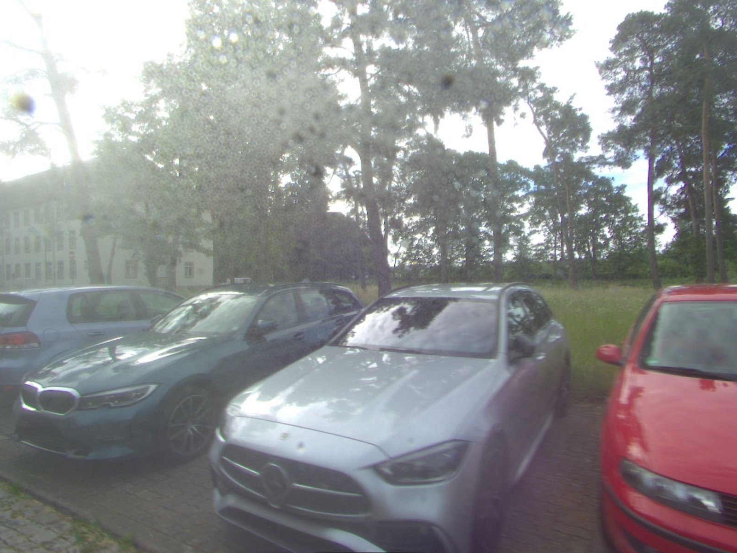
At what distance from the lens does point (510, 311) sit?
3816mm

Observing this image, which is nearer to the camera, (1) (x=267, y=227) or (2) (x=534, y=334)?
(2) (x=534, y=334)

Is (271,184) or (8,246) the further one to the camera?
(8,246)

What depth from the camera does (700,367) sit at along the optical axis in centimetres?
365

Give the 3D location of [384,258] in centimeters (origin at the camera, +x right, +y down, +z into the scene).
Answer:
(53, -56, 1481)

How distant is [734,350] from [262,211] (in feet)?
75.6

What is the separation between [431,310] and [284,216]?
20.6m

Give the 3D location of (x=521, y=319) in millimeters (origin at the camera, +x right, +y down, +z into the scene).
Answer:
(1347, 364, 3995)

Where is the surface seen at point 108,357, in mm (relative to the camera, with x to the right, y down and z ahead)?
(-2270, 676, 3917)

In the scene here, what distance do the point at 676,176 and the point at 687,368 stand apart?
169ft

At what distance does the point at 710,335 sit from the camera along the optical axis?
145 inches

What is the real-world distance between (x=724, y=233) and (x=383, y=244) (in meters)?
44.9

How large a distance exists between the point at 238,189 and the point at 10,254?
242ft

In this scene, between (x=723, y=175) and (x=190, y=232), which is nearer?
(x=190, y=232)

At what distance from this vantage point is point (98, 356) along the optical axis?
4111mm

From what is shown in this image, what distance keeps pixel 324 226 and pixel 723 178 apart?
4394 cm

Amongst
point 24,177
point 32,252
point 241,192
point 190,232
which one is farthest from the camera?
point 32,252

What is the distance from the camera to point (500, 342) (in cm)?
325

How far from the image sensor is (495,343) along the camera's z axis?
10.9 feet

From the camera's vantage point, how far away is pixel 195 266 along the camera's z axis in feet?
210

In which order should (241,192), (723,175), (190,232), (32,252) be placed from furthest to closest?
(32,252) → (723,175) → (190,232) → (241,192)

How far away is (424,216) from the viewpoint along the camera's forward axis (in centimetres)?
5589

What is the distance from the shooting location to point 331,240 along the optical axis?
1021cm
